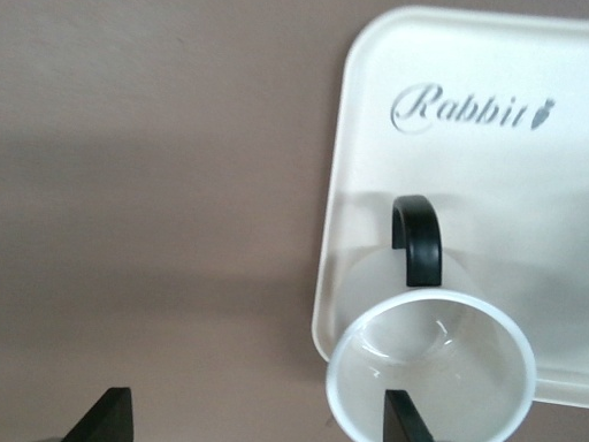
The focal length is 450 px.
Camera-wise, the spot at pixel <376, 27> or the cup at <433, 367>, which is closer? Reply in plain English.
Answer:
I'd say the spot at pixel <376, 27>.
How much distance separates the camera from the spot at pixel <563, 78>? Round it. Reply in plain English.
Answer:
Roughly 25 centimeters from the viewpoint.
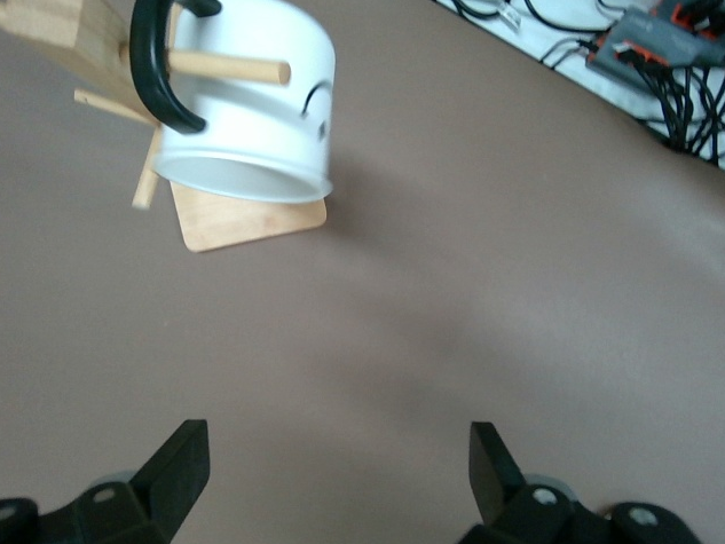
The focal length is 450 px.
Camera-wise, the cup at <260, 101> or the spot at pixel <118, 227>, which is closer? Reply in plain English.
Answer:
I'd say the cup at <260, 101>.
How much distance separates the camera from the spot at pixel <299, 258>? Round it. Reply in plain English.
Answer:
Roughly 51 centimeters from the viewpoint.
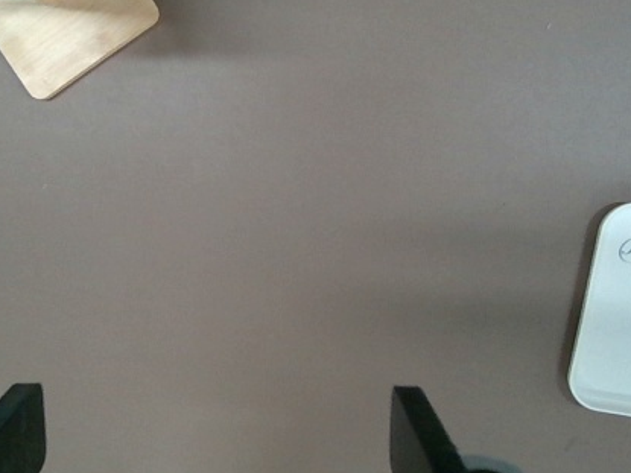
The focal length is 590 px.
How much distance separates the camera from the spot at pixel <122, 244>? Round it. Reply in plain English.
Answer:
Roughly 61 centimeters from the viewpoint.
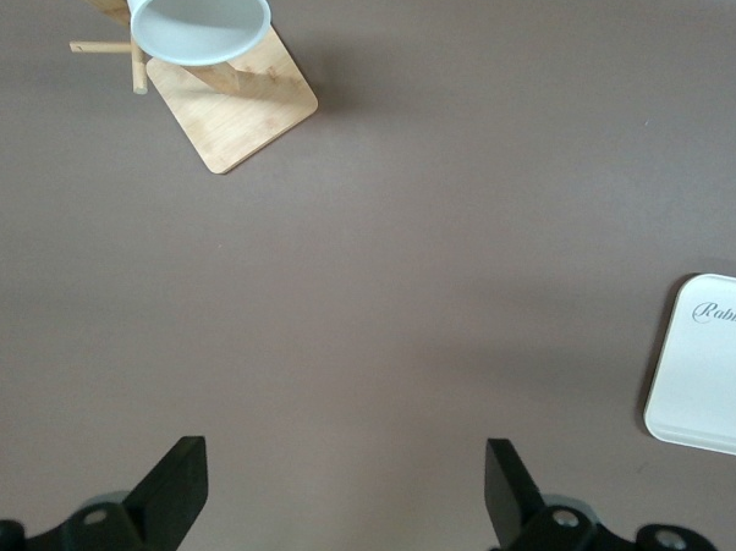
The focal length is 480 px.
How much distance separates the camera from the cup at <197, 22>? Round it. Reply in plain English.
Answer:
Roughly 33 centimeters from the viewpoint.
